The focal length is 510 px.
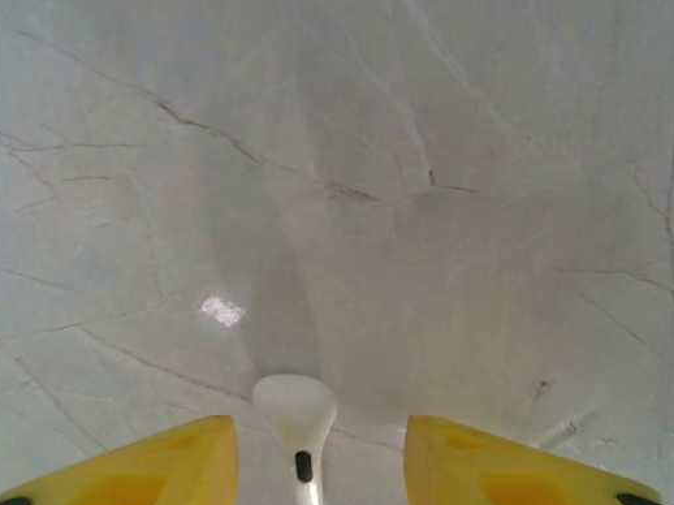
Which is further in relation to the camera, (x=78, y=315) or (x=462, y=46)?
(x=78, y=315)

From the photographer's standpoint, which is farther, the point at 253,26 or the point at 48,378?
the point at 48,378

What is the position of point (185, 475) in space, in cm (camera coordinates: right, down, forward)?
(-2.0, 3.0, 6.8)

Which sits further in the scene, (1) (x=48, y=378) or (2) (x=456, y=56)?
(1) (x=48, y=378)

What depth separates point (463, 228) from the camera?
0.094 metres

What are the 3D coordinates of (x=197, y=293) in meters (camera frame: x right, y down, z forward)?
(-0.029, 0.009, 0.105)

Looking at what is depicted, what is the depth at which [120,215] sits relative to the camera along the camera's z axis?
0.104 m

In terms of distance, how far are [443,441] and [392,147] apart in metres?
0.050

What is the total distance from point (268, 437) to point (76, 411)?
0.047 metres

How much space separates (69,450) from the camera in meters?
0.119

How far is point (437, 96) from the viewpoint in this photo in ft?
0.295

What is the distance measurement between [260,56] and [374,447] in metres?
0.081

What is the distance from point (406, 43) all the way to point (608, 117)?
0.118 ft

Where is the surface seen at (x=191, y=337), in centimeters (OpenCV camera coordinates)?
(-3.1, 1.8, 10.8)

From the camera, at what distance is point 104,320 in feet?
0.362

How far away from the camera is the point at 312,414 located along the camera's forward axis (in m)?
0.103

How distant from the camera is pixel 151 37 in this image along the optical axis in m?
0.096

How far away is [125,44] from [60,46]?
1.4 centimetres

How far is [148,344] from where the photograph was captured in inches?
4.32

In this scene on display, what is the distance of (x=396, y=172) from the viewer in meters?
0.094

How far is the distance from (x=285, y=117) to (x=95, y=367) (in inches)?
2.78
